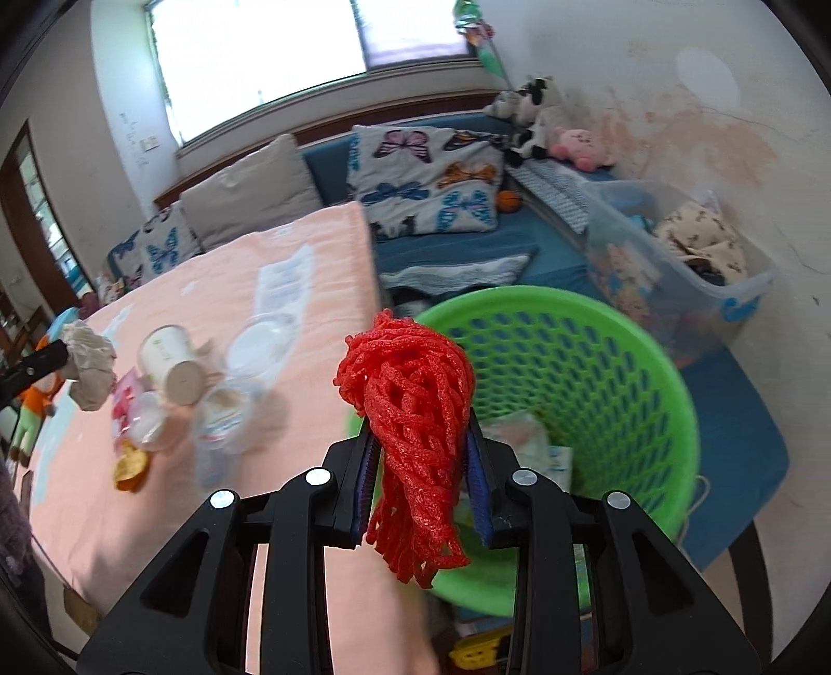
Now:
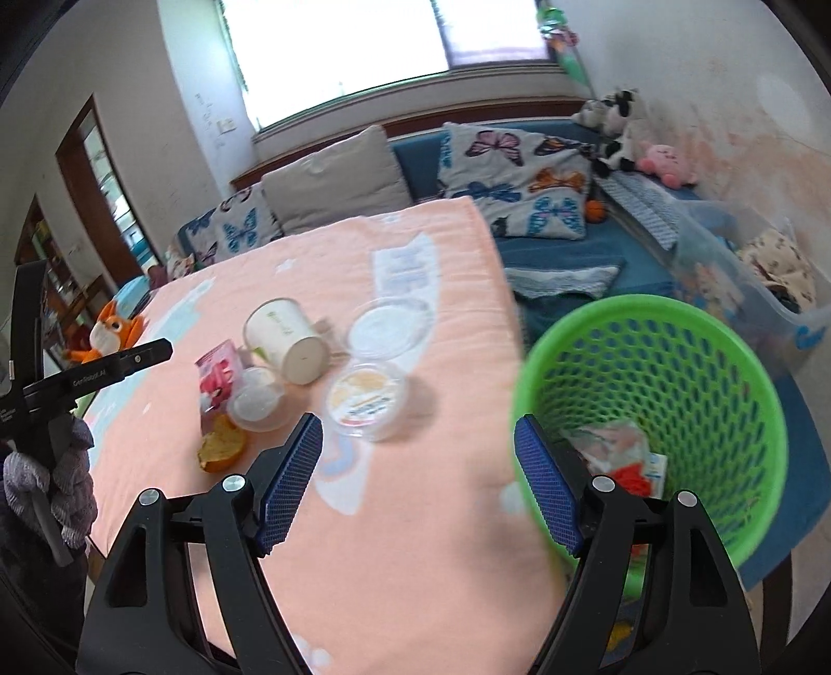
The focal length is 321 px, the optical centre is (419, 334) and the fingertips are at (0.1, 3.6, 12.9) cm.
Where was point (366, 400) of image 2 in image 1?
[223, 417]
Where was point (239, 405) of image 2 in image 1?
[136, 429]
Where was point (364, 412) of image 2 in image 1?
[220, 428]
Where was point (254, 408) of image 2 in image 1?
[146, 431]
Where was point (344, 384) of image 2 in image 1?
[206, 403]
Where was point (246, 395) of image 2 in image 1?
[141, 419]
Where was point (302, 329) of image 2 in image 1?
[180, 354]
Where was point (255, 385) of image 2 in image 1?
[148, 409]
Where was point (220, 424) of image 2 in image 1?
[126, 447]
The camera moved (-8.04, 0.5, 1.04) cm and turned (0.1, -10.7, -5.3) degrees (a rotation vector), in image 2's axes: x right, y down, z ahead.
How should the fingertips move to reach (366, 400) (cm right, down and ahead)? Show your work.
Match in image 1: (223, 417)
Lens distortion: too large to triangulate
Estimated depth ≈ 23.0 cm
Right of the camera = (x - centre x) · depth / focal length = (366 - 419) · 23.0 / 321 = -3.8 cm
Down from the camera = (y - centre y) · depth / focal length = (400 - 334) · 23.0 / 321 = 4.7 cm
Offset = (right, down, depth) - fingertips = (-3.8, 4.7, 23.0) - (0.1, 3.6, 12.9) = (-3.9, 1.1, 10.1) cm
Between the fingers? no
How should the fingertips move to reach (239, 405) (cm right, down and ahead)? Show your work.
Match in image 1: (136, 429)
Lens distortion: too large to triangulate
Estimated depth ≈ 25.0 cm
Right of the camera ≈ -16.2 cm
Down from the camera ≈ 6.4 cm
Offset = (right, down, depth) - fingertips = (-16.2, 6.4, 25.0) - (0.1, 3.6, 12.9) = (-16.3, 2.8, 12.1) cm
Between the fingers? no
